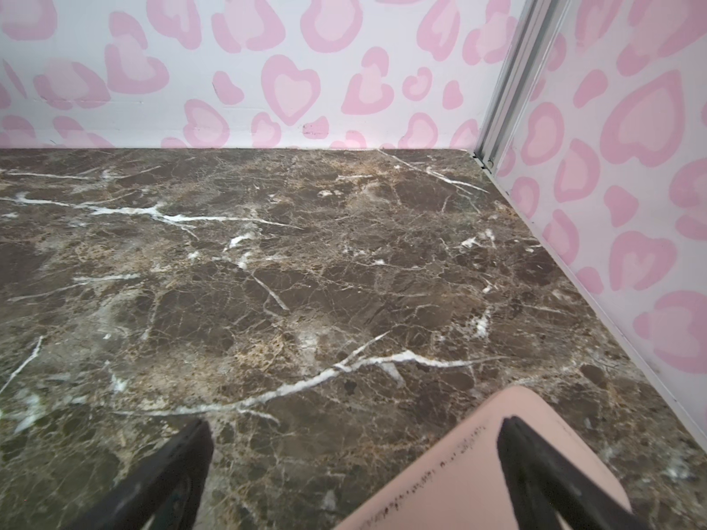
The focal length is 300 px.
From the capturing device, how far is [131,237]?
26.1 centimetres

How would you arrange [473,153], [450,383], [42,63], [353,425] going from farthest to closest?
[473,153]
[42,63]
[450,383]
[353,425]

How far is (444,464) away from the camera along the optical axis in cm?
13.6

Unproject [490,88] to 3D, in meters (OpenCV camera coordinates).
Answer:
(0.190, -0.229, 0.414)

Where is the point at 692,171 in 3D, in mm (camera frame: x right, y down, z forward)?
(271, -70, 237)

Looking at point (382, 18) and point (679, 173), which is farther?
point (382, 18)

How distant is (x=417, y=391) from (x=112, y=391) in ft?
0.608

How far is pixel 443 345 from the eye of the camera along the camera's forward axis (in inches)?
8.42

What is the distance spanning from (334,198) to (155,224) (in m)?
0.173

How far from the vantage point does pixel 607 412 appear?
190mm

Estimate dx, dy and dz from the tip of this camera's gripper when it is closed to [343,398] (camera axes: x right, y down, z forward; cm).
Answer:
(-0.6, 2.6, 8.9)

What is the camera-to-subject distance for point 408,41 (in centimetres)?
36.6

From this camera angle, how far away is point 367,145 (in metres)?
0.443

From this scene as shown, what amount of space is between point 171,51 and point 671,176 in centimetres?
51.0

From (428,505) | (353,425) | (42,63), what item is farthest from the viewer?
(42,63)

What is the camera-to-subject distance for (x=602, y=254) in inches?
12.28

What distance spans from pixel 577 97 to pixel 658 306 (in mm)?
218

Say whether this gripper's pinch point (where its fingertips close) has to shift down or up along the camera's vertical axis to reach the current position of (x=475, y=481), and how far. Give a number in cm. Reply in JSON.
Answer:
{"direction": "down", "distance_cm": 4.0}

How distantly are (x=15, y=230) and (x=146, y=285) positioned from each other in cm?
14.3

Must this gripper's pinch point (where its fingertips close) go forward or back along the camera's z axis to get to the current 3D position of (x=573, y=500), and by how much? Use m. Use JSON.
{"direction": "back", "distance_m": 0.030}

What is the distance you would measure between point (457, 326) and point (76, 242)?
32.2 centimetres

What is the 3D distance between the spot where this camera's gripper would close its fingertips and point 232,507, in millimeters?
98

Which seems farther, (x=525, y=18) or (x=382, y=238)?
(x=525, y=18)

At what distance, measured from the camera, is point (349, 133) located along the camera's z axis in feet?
1.402

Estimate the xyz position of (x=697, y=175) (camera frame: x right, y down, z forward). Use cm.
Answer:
(27.2, -6.6, 23.4)

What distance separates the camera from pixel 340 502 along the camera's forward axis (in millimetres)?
150
